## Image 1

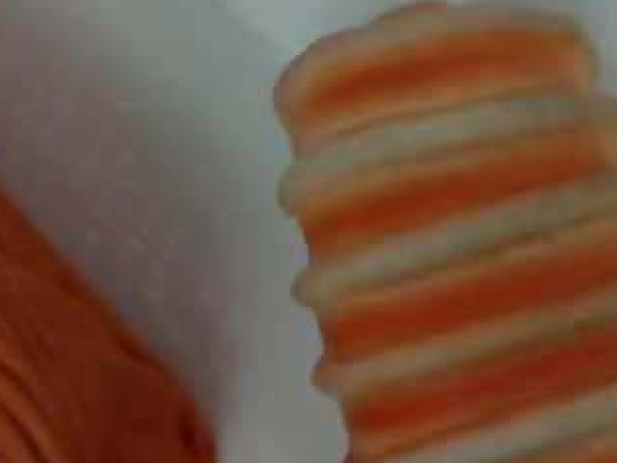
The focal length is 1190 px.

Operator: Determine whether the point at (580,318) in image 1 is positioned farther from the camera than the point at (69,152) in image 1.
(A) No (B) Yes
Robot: A
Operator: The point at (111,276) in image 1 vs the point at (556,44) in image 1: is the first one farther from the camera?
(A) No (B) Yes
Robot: B
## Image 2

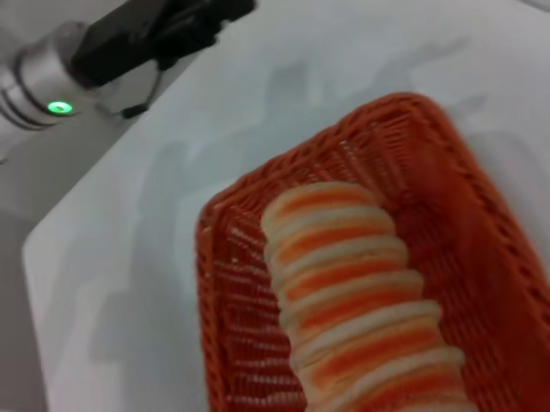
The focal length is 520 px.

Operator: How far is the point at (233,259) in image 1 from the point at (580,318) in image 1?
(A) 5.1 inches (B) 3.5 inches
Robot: B
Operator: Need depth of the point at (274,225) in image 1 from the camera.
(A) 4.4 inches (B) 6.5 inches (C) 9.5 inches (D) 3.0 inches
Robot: C
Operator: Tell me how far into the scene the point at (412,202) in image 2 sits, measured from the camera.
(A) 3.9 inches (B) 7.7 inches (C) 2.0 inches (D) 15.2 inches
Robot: D
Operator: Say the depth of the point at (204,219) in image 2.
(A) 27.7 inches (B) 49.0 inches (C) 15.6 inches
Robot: C
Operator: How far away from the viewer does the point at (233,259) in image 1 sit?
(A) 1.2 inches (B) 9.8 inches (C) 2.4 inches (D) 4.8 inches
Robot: B
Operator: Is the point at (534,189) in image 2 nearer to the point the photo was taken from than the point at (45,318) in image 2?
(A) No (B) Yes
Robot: B
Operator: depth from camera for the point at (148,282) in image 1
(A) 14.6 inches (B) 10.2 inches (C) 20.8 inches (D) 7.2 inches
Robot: B
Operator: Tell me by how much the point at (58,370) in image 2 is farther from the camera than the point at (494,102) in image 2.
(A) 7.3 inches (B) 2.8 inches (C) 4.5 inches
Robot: A
